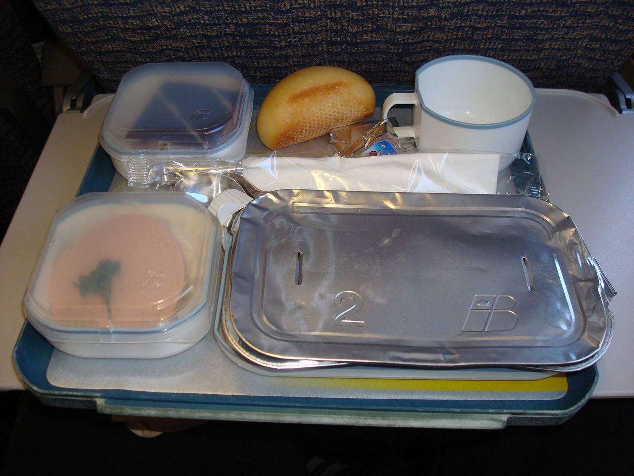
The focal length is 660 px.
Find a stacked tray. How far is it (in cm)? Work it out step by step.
Pixel: (412, 282)
Opposite edges: (229, 276), (612, 295)
Apparent size = sqrt((612 - 229)^2 + (295 - 276)^2) = 383 px
True size: about 21.1 cm
Distance = focal length * true size / apparent size = 660 * 21.1 / 383 = 36.4 cm
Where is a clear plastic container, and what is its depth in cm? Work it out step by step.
Pixel: (127, 275)
Opposite edges: (26, 312), (220, 243)
Apparent size = sqrt((220 - 26)^2 + (312 - 243)^2) = 206 px
True size: about 11.4 cm
Distance = focal length * true size / apparent size = 660 * 11.4 / 206 = 36.5 cm
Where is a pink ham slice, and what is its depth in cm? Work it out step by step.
Pixel: (133, 278)
Opposite edges: (50, 301), (182, 252)
Apparent size = sqrt((182 - 50)^2 + (301 - 252)^2) = 141 px
True size: about 7.8 cm
Distance = focal length * true size / apparent size = 660 * 7.8 / 141 = 36.5 cm
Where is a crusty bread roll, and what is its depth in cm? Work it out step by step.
Pixel: (313, 105)
Opposite edges: (257, 126), (369, 85)
Apparent size = sqrt((369 - 257)^2 + (126 - 85)^2) = 119 px
True size: about 7.9 cm
Distance = focal length * true size / apparent size = 660 * 7.9 / 119 = 43.8 cm
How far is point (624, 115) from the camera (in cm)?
47.8
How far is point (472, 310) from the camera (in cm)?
35.6
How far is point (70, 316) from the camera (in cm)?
35.4
